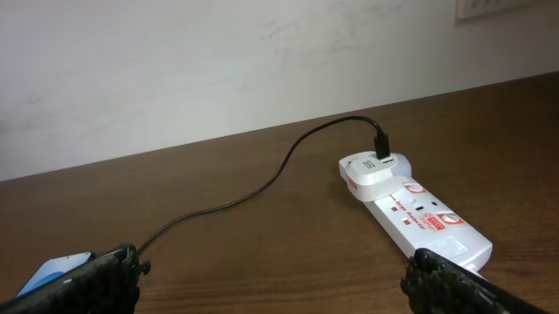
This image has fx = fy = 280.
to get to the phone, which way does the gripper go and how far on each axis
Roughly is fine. Left by 289 millimeters, down by 213 millimeters, forward by 201 millimeters.
